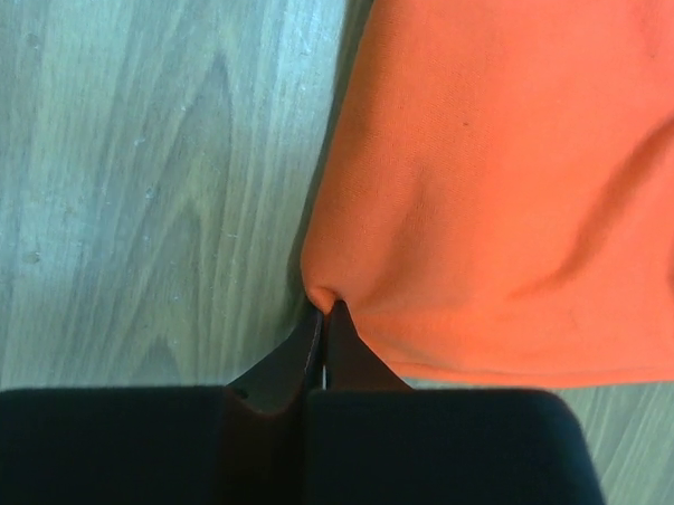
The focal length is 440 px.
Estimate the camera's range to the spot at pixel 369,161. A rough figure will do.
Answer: approximately 14 cm
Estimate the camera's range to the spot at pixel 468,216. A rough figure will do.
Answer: approximately 15 cm
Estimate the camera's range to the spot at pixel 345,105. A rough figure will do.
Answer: approximately 14 cm
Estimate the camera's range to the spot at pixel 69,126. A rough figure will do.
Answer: approximately 12 cm
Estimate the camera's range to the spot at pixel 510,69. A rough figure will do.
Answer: approximately 14 cm
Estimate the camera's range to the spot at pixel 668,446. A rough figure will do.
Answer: approximately 22 cm
